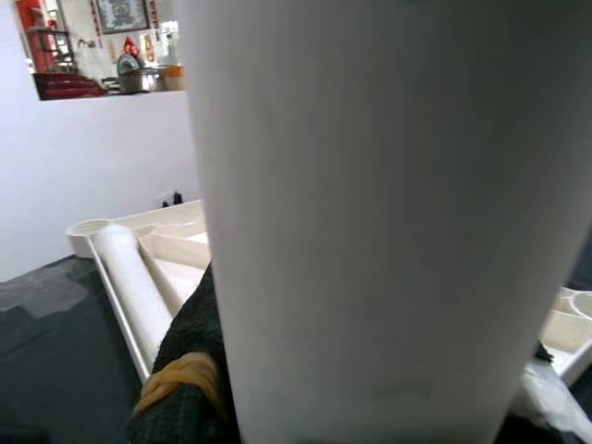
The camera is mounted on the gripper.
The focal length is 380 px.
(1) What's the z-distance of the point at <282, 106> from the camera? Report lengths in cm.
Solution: 5.3cm
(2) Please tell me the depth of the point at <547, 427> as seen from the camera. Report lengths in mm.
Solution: 67mm
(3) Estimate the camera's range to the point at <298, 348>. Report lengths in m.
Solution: 0.062m
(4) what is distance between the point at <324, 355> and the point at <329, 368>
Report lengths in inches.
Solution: 0.1in
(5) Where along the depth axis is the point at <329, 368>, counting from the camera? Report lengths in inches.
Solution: 2.5in
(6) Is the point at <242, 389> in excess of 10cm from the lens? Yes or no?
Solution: no
